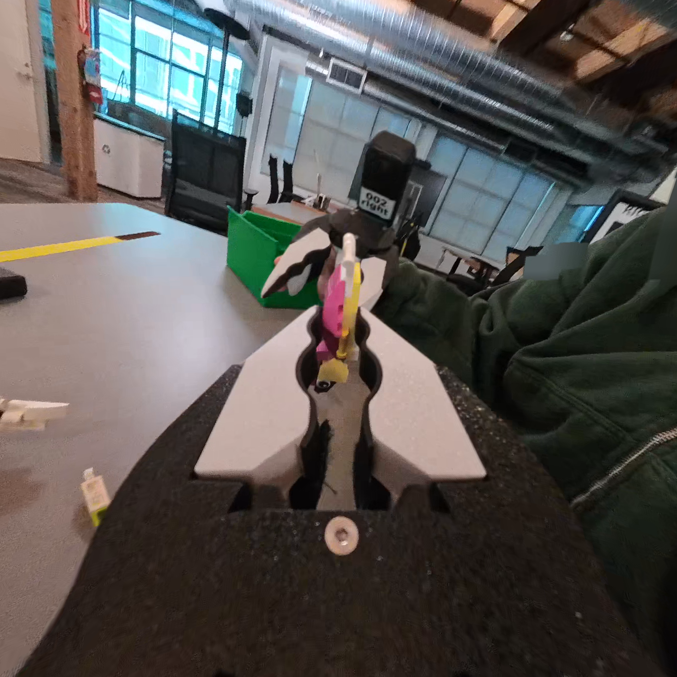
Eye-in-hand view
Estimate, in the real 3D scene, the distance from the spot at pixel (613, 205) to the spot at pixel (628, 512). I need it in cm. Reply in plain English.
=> Looks like 89.3 cm.
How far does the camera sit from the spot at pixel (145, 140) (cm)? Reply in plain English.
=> Roughly 348.7 cm from the viewpoint.
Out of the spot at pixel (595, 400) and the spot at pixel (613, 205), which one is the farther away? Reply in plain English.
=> My answer is the spot at pixel (613, 205).
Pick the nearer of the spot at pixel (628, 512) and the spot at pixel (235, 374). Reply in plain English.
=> It's the spot at pixel (235, 374).
